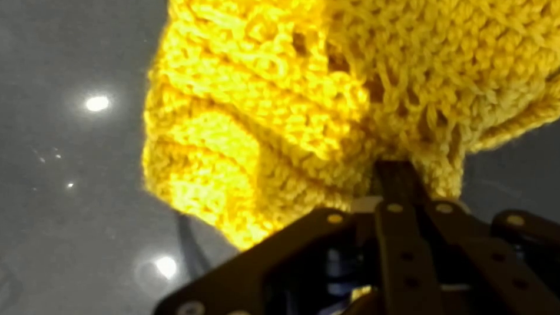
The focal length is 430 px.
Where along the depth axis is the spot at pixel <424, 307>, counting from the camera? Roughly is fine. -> 0.08 metres
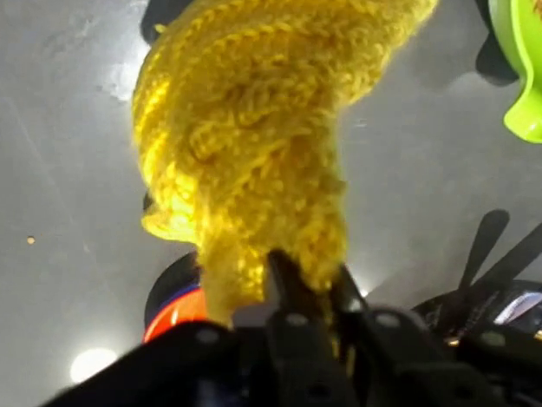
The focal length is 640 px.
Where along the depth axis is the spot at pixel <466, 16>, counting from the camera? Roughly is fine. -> 0.46 metres
